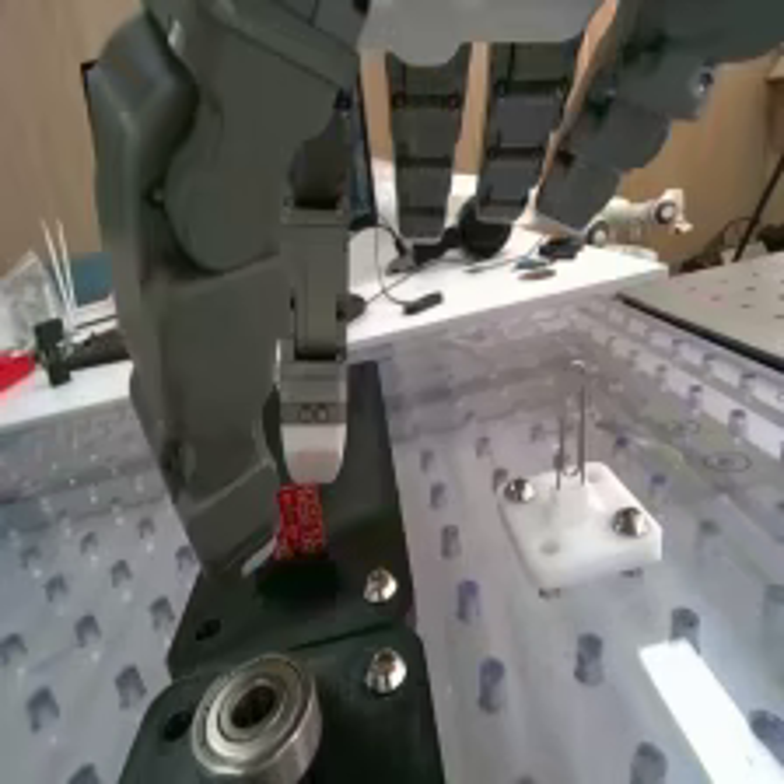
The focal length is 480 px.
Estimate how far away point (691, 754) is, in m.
0.096
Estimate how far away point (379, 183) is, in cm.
102.0
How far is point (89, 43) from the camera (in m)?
2.382
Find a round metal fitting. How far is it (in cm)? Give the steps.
Pixel: (278, 729)
Endpoints: (194, 719), (320, 719)
Apparent span = 320 − 194 = 126 px
Real span ≈ 2.4 cm
Distance from the camera = focal length × real span ÷ apparent span = 480 × 2.4 ÷ 126 = 9.1 cm
